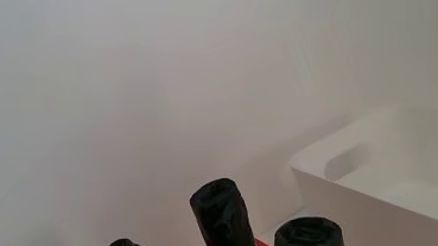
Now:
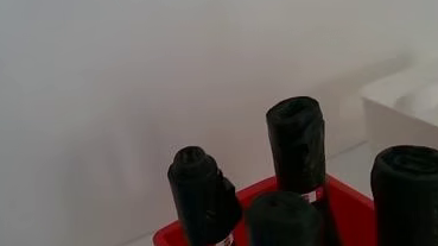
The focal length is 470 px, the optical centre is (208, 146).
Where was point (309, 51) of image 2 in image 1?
[240, 129]
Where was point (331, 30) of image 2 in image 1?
[258, 107]
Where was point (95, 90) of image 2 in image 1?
[40, 193]
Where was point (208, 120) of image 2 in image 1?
[153, 205]
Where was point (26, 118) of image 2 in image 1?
out of view
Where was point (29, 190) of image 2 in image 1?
out of view
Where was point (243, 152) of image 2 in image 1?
[192, 230]
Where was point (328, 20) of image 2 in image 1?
[253, 99]
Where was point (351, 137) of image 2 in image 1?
[296, 200]
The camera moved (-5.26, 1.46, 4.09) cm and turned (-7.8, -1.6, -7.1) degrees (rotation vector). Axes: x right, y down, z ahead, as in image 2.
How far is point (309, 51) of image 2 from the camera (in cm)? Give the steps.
In image 1: (240, 129)
Lens distortion: small
Corrected for the turn = (240, 129) rotated by (7.8, 1.6, 7.1) degrees = (260, 69)
Disparity in x = 260 − 309 = -49 px
Pixels from centre = 260 − 208 = 52 px
Depth = (focal length × move right − pixels from centre × move ahead) / disparity = (470 × (-5.26) − 52 × 4.09) / (-49) = (-2472.2 − 212.68) / (-49) = -2684.88 / (-49) = 54.8 cm
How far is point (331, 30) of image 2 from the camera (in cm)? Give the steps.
In image 1: (258, 107)
Lens distortion: small
Corrected for the turn = (258, 107) rotated by (7.8, 1.6, 7.1) degrees = (281, 49)
Disparity in x = 281 − 331 = -50 px
Pixels from centre = 281 − 208 = 73 px
Depth = (focal length × move right − pixels from centre × move ahead) / disparity = (470 × (-5.26) − 73 × 4.09) / (-50) = (-2472.2 − 298.57) / (-50) = -2770.77 / (-50) = 55.4 cm
